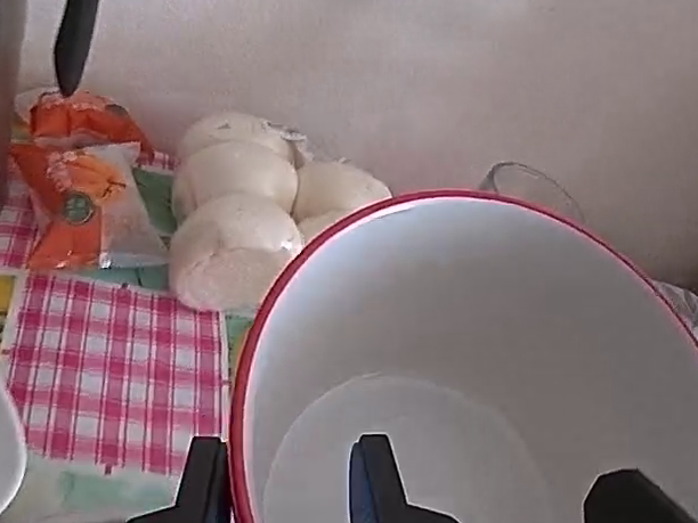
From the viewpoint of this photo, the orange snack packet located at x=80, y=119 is 45.6 cm away.
